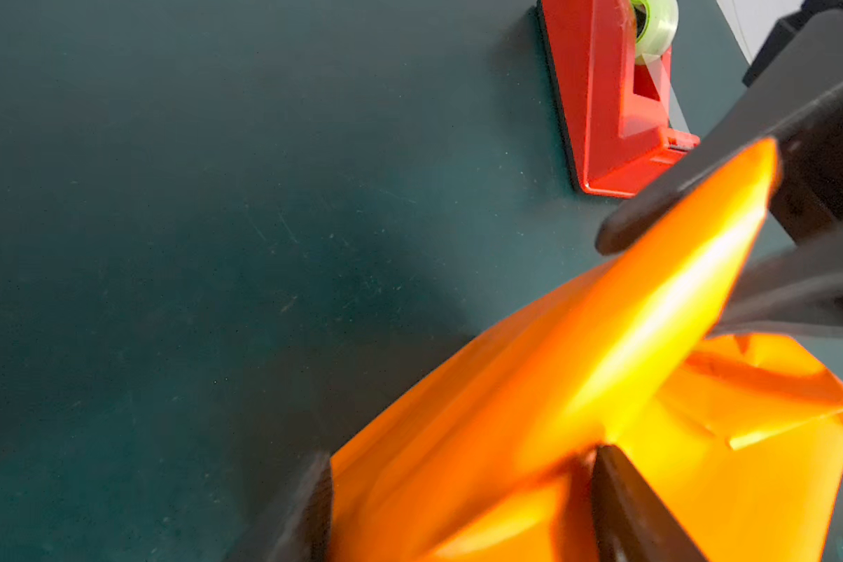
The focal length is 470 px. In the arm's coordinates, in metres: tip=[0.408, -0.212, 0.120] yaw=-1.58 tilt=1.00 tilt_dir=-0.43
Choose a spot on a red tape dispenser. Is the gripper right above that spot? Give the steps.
Red tape dispenser: at (609, 13)
Going straight down, the gripper lands at: (461, 484)
Error right in the image ≈ 0.150 m
Error up in the image ≈ 0.246 m
Image right, in the arm's axes = (cos(yaw), sin(yaw)) = (cos(-1.58), sin(-1.58)) = (-0.009, -1.000)
Image up, in the arm's axes = (-sin(yaw), cos(yaw)) = (1.000, -0.009)
Move = error right * image right + error up * image up = 0.150 * (-0.009, -1.000) + 0.246 * (1.000, -0.009) = (0.245, -0.152) m
Target = tip + move = (0.408, -0.212) + (0.245, -0.152) = (0.653, -0.364) m
Distance to move = sqrt(0.245^2 + (-0.152)^2) = 0.288 m
Lined up (within 0.02 m)? 0.288 >= 0.02, so no
